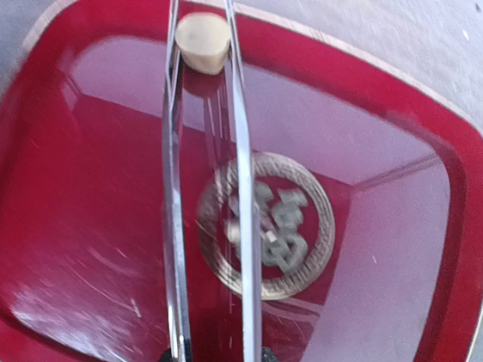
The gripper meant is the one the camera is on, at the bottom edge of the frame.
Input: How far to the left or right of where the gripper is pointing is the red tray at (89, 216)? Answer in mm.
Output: For the red tray at (89, 216): 50 mm to the left.
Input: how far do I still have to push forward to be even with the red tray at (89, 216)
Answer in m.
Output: Around 0.034 m forward.
